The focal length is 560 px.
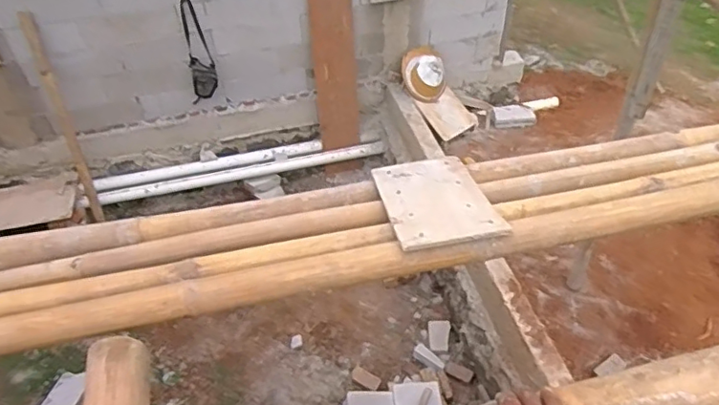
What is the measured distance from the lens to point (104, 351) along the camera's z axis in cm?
78.6

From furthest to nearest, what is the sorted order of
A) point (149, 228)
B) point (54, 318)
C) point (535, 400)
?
point (149, 228)
point (54, 318)
point (535, 400)

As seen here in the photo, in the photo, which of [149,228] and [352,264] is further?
[149,228]

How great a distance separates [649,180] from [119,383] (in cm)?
91.6

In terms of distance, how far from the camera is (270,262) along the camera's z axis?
2.980 feet

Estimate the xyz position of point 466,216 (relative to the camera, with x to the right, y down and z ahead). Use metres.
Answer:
(0.174, 0.023, 0.921)

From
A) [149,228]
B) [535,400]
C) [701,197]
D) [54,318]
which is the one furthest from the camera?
[149,228]

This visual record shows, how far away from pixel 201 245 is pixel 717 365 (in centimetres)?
79.7

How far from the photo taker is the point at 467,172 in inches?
41.36

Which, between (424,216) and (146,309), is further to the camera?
(424,216)

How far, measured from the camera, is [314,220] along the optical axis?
1.04 m

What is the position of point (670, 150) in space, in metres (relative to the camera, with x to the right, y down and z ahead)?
(0.599, -0.100, 1.084)

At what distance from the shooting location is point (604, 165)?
1.07 metres

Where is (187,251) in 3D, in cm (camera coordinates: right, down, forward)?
(-30.8, 8.8, 101.1)

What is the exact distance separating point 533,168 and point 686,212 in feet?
0.89

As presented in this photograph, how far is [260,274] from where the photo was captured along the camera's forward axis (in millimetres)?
864

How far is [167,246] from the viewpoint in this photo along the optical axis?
101.2 cm

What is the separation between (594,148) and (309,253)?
622 mm

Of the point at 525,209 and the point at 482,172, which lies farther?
the point at 482,172

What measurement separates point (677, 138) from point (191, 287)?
95.5cm

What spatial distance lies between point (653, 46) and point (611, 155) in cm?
121.8

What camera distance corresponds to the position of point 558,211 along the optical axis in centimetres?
94.4

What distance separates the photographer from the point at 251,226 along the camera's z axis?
41.00 inches
